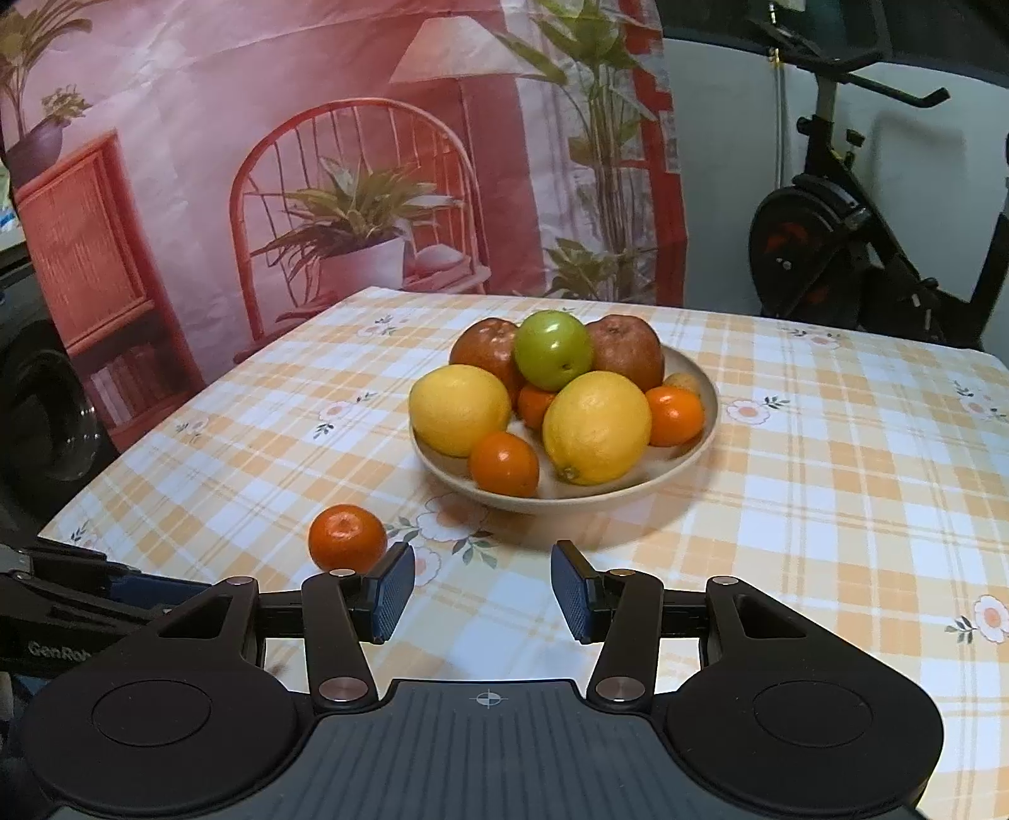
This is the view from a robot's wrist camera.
To get the green apple at [552, 354] to the position of the small brown fruit at [625, 342], move it in camera terms 0.049 m right, 0.012 m up and 0.021 m forward.
Measured against the beige plate at [678, 363], the small orange at [502, 462] falls to the left in the image.
